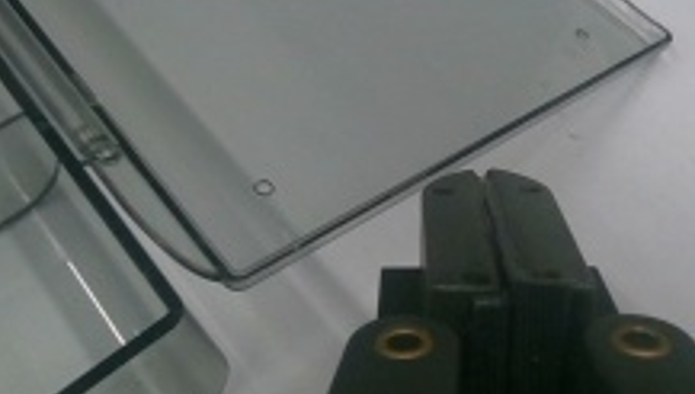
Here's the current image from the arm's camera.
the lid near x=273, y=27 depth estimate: 17.2 cm.
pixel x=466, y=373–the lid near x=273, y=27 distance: 11.8 cm.
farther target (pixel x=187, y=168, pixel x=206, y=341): Pixel x=187, y=168.
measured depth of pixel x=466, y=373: 7.6 cm.
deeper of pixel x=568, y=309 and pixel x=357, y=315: Pixel x=357, y=315.
